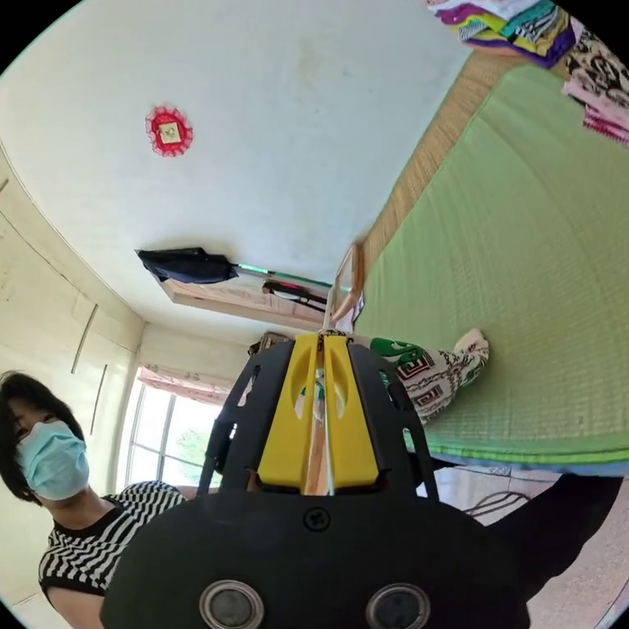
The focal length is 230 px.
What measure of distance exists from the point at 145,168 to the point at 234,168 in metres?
0.698

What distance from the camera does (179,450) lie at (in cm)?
308.4

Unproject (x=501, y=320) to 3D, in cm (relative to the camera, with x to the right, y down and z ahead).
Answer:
(42.3, 0.1, 41.9)

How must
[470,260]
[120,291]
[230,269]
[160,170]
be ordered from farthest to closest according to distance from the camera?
[120,291] → [230,269] → [160,170] → [470,260]

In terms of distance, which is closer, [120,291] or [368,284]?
[368,284]

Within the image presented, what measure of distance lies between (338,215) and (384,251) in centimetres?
46.7

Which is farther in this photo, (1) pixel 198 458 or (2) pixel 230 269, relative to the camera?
(1) pixel 198 458

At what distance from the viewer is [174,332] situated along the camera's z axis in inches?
146.05

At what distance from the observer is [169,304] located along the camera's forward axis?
9.733 ft

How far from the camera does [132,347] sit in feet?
11.013

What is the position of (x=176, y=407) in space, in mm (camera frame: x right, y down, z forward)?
(-2413, 1563, 3339)

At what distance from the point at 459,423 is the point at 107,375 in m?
4.386

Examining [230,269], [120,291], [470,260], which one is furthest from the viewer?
[120,291]

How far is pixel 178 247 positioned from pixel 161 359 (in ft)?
8.299

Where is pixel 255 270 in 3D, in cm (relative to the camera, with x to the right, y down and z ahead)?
(-55.9, -42.7, 214.7)

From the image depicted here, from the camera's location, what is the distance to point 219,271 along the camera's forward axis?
1.968 m

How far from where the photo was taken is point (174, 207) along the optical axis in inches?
59.44

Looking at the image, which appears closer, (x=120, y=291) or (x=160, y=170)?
(x=160, y=170)

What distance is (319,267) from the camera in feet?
6.617

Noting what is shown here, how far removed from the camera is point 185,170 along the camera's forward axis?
123.9cm

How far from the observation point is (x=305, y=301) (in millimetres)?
2253

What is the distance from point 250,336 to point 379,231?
2.708 m

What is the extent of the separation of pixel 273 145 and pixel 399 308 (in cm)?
110.4
